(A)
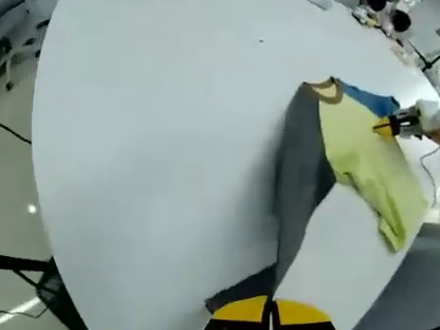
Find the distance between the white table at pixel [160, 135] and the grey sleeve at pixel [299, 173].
Approximately 20.9 cm.
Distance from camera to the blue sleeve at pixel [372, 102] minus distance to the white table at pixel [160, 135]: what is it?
Approximately 22.2 cm.
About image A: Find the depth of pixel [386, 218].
Approximately 34.1 cm.
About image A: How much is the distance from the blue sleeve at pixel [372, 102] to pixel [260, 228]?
Approximately 52.7 cm.
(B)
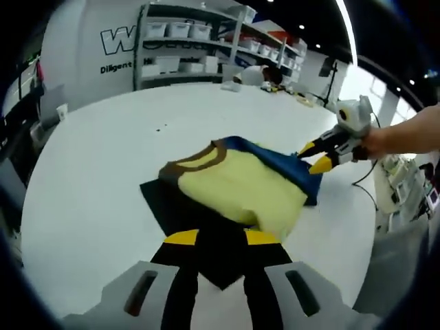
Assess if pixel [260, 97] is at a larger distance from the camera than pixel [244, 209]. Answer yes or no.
Yes.
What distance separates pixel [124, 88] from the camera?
Approximately 171.0 cm.
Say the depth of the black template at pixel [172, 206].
Approximately 19.8 cm.
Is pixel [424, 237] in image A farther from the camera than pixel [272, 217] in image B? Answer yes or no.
Yes.
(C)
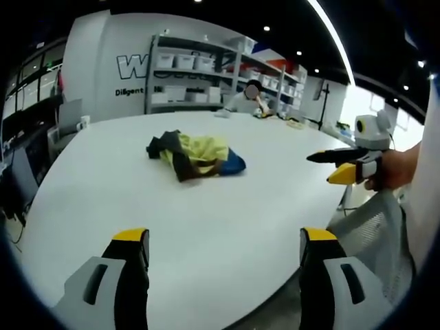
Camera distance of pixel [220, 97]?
Approximately 250.5 cm.
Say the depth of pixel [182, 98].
Approximately 228.9 cm.
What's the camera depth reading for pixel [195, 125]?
Approximately 78.2 cm.
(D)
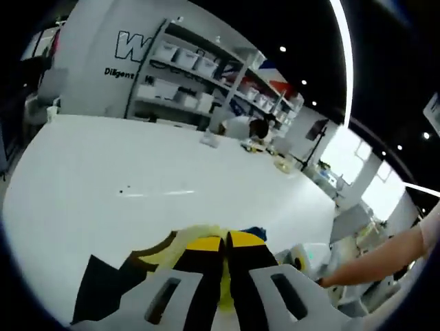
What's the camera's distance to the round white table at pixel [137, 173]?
Approximately 43.9 cm.
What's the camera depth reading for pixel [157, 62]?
Approximately 166.0 cm.
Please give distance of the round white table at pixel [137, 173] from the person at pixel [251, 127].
Approximately 153.3 cm.
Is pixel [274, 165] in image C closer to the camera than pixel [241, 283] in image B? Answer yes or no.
No.
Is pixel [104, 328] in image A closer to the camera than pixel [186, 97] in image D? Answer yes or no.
Yes.
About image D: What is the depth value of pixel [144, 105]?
Approximately 198.4 cm.
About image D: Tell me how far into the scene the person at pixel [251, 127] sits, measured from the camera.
Approximately 174.5 cm.
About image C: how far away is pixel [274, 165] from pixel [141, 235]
Approximately 46.4 cm.
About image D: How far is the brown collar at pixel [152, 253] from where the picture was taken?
Approximately 25.2 cm.
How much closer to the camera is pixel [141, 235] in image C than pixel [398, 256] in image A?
24.4 cm.
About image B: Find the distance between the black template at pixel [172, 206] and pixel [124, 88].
Approximately 248.5 cm.
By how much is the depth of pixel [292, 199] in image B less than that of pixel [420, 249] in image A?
11.9 cm.
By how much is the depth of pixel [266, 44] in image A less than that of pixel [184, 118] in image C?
44.7 cm.
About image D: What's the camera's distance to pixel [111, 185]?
Approximately 33.4 cm.
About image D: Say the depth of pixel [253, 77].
Approximately 273.7 cm.
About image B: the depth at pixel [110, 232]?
Approximately 14.5 cm.
